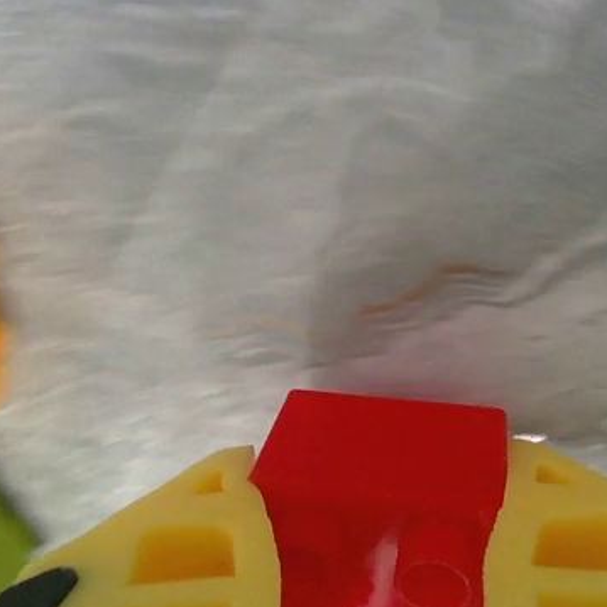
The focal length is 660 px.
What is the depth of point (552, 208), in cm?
9.0
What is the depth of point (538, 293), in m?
0.094
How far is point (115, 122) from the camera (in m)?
0.100
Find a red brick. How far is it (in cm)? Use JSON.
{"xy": [379, 455], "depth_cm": 8.2}
